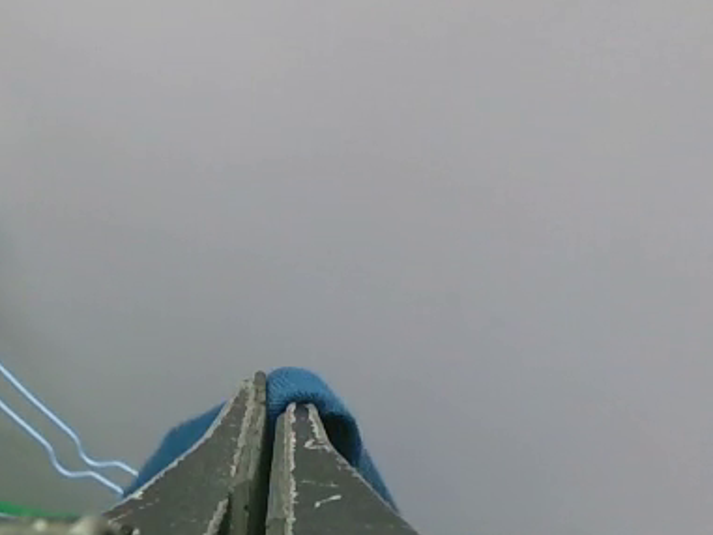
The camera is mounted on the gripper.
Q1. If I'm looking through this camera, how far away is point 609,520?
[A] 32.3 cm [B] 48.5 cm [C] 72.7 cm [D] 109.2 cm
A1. C

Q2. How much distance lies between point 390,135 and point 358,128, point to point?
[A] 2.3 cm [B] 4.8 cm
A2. A

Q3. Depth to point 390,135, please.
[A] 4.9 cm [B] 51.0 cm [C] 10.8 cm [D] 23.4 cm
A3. B

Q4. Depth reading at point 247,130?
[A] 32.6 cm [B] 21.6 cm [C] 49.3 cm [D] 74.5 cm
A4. C

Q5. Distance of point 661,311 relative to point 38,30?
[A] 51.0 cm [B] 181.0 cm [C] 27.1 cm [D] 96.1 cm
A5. A

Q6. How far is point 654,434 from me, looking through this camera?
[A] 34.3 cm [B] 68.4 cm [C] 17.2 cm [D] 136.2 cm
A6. B

